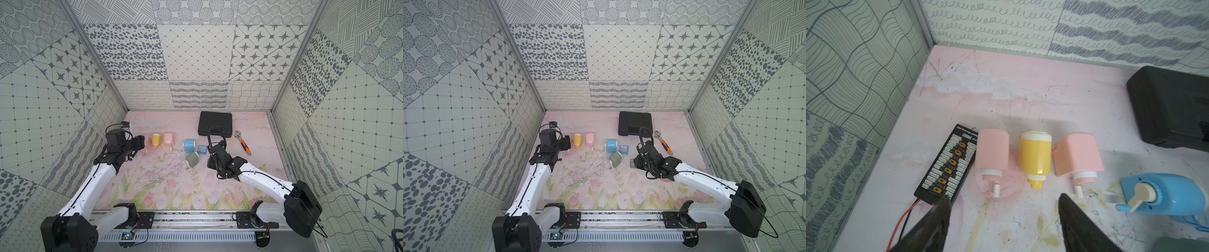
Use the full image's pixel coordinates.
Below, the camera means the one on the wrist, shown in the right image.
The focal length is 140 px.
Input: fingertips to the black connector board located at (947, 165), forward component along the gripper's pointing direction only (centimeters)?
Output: 14 centimeters.
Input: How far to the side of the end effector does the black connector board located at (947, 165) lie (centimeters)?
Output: 11 centimeters to the left.
